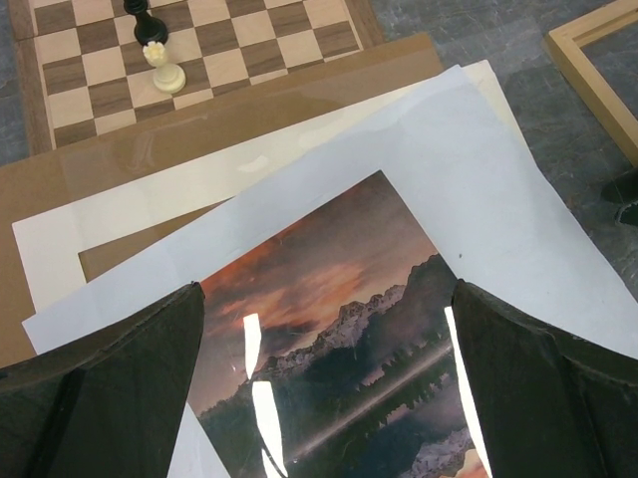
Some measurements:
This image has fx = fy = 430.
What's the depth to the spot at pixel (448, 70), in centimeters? 33.8 centimeters
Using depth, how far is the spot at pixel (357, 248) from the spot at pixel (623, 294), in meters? 0.198 meters
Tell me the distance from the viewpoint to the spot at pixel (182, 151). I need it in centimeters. 32.5 centimeters
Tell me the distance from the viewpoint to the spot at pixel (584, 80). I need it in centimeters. 35.1 centimeters
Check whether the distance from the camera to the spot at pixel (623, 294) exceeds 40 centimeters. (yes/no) no
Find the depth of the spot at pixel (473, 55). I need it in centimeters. 37.4 centimeters
